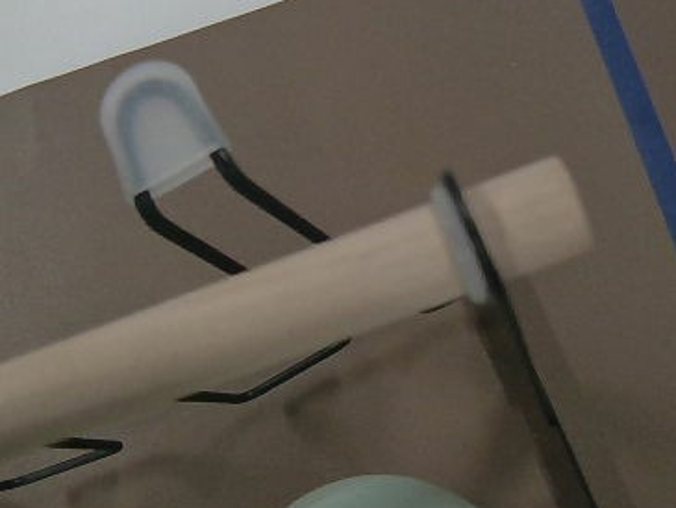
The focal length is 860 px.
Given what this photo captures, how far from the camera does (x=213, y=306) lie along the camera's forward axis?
0.119m

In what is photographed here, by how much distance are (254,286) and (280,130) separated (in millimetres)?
219

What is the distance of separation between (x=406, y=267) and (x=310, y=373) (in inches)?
7.50

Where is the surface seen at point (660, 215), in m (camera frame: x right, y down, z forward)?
(0.107, -0.013, 0.284)

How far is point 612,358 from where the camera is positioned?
0.274m

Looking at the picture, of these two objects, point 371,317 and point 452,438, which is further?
point 452,438

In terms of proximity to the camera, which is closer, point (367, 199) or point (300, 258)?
point (300, 258)

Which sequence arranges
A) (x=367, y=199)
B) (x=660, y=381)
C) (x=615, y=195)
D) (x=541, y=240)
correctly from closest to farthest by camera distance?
1. (x=541, y=240)
2. (x=660, y=381)
3. (x=615, y=195)
4. (x=367, y=199)

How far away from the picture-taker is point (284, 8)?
0.347m

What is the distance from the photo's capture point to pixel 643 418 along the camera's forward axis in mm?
266

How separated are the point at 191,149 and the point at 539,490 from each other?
0.175 metres

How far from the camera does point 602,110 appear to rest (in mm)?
300

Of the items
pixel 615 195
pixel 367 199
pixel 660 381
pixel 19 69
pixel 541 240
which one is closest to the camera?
pixel 541 240

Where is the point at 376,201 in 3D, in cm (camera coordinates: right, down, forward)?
(1.4, -1.9, 31.2)

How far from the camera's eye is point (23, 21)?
50.8 centimetres

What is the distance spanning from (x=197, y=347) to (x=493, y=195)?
4.5 centimetres

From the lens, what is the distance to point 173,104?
0.153 m

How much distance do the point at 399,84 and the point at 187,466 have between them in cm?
15.8

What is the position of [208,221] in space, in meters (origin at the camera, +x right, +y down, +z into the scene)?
(-0.049, -0.012, 0.327)

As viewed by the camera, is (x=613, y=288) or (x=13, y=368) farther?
(x=613, y=288)

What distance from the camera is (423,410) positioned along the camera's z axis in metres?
0.286

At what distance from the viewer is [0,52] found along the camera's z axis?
0.505m
